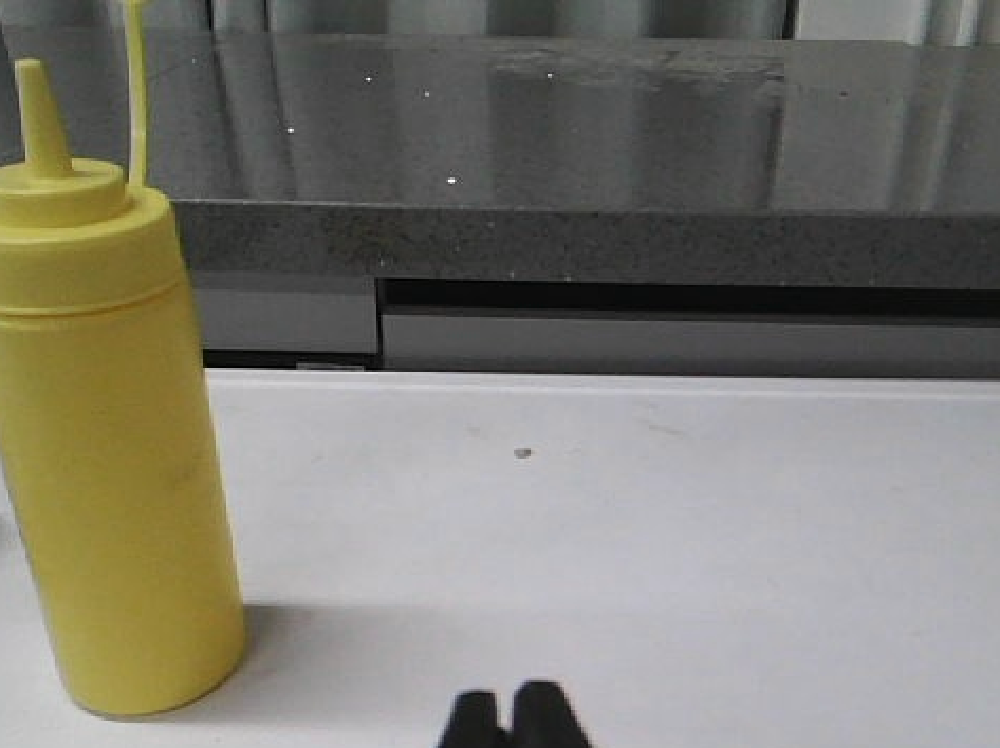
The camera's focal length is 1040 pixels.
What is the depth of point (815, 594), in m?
0.410
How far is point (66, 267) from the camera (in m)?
0.272
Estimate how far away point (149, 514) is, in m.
0.313
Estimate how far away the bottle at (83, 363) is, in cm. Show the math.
Real size: about 20.1 cm
Opposite edges: (31, 59), (145, 717)
Size in pixels = sqrt((145 - 31)^2 + (717 - 59)^2) = 668 px
Depth = focal length * real size / size in pixels = 1040 * 20.1 / 668 = 31.3 cm
